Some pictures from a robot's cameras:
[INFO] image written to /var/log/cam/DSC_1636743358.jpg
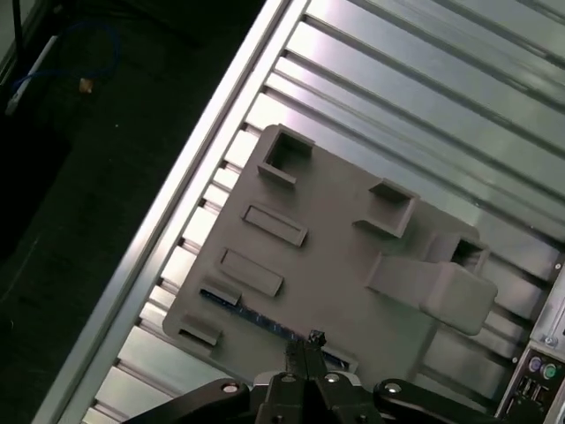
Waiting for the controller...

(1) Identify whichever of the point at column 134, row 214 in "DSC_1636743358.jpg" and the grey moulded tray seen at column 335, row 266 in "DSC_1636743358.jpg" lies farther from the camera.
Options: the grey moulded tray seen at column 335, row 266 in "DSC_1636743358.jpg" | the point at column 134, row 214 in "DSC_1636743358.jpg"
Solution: the point at column 134, row 214 in "DSC_1636743358.jpg"
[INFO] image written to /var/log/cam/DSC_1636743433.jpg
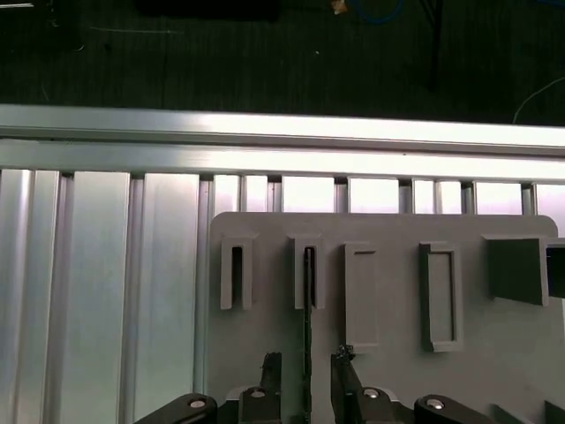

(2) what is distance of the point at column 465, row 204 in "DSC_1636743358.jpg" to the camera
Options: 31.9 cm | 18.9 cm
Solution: 31.9 cm
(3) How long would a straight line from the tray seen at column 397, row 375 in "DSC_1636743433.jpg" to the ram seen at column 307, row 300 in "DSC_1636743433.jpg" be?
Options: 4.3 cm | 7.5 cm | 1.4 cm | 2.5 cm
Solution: 7.5 cm
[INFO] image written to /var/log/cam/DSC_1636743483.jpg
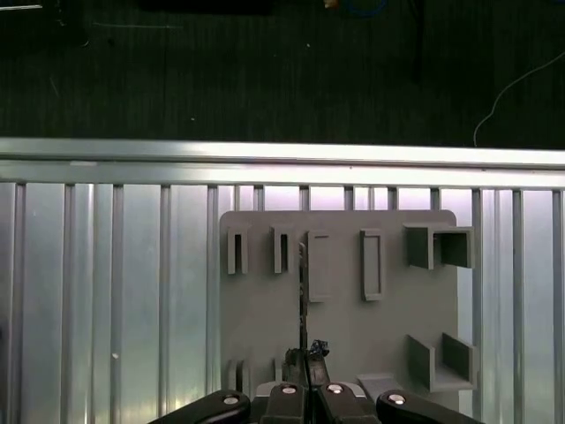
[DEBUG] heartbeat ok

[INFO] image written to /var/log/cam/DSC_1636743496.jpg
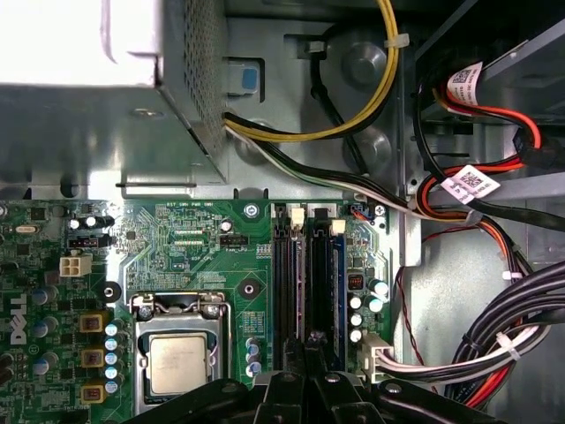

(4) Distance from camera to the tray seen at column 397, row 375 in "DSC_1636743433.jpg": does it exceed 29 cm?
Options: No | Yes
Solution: No
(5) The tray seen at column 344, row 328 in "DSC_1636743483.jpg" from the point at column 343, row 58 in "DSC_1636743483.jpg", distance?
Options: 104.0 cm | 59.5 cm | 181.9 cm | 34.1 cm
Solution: 104.0 cm
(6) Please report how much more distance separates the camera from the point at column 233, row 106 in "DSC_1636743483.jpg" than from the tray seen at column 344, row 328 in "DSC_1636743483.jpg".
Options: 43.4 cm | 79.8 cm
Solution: 79.8 cm
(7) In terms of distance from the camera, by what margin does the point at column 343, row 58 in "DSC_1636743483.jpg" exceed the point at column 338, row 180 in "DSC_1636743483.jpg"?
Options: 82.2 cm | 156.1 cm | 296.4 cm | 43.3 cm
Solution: 82.2 cm
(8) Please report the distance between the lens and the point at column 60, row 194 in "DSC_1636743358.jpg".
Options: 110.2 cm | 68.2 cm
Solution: 110.2 cm
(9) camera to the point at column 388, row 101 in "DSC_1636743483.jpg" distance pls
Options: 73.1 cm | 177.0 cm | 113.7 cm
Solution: 113.7 cm
